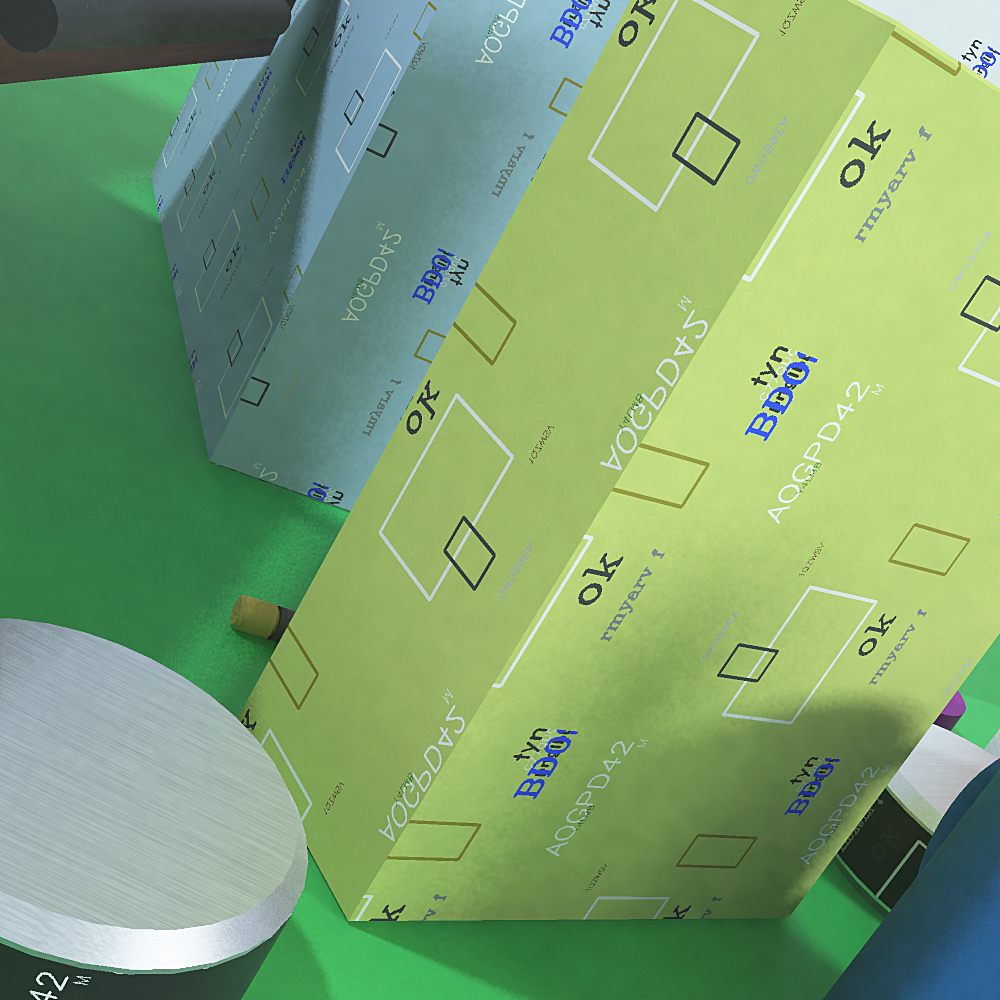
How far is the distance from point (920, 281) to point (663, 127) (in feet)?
0.183

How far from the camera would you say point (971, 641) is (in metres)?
0.369

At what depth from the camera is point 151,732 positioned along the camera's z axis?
0.271m

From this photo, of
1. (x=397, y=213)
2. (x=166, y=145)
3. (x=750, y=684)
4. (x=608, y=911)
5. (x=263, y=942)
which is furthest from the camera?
(x=166, y=145)

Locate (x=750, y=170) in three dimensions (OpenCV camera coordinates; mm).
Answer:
(43, -57, 264)

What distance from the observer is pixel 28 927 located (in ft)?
0.719

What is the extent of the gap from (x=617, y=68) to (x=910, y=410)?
0.089 m

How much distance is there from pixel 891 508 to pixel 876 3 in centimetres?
28.6

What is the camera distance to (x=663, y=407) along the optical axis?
270mm

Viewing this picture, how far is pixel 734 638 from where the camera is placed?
1.050ft

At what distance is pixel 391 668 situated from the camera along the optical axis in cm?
31.4

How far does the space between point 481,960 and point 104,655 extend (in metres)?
0.105

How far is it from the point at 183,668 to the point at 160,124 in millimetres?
515

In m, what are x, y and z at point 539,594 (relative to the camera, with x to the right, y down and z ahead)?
(0.007, 0.018, 0.285)

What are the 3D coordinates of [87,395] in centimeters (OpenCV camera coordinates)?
(-12.7, -3.2, 46.8)

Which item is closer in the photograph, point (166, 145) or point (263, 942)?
point (263, 942)

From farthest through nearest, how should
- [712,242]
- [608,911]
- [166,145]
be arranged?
[166,145]
[608,911]
[712,242]

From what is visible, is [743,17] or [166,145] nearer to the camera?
[743,17]

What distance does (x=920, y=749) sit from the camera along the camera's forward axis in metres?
0.462

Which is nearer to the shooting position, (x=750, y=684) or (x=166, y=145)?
(x=750, y=684)

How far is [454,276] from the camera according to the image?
46.0 cm

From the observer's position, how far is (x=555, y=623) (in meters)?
0.289
